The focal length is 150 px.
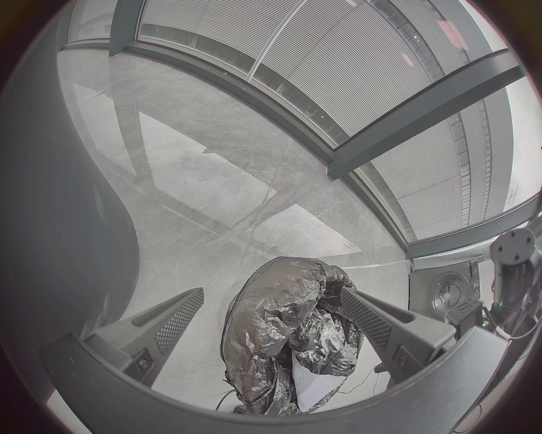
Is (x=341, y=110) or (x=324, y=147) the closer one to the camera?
(x=341, y=110)

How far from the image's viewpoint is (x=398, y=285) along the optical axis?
3.102 feet

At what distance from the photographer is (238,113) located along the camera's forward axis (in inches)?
20.81

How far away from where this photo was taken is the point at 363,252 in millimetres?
710

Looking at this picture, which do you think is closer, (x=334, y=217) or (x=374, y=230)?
(x=334, y=217)

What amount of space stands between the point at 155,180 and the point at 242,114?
1.481 feet

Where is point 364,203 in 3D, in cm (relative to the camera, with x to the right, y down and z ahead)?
(63.4, -9.9, 89.2)

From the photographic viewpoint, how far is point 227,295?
33.2cm

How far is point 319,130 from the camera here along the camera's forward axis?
690mm

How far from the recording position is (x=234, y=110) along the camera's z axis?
52.4cm

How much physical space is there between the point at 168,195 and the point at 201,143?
20.2cm

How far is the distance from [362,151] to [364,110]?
0.710 ft

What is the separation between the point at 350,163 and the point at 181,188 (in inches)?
27.76

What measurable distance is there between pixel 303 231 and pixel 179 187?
1.388ft

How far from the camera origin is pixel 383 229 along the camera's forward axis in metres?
0.981

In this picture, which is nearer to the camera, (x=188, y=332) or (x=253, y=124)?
(x=188, y=332)

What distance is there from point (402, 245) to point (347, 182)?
108.2 centimetres

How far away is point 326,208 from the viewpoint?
63.2cm

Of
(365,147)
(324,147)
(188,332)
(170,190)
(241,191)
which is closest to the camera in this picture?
(188,332)

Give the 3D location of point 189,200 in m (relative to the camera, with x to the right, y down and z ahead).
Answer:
(-0.211, -0.045, 0.350)

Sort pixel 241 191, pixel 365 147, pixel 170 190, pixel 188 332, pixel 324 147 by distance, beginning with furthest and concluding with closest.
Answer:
pixel 324 147 > pixel 365 147 > pixel 241 191 > pixel 170 190 > pixel 188 332

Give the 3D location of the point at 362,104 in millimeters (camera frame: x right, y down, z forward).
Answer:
(427, -525, 505)

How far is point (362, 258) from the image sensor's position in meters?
0.695
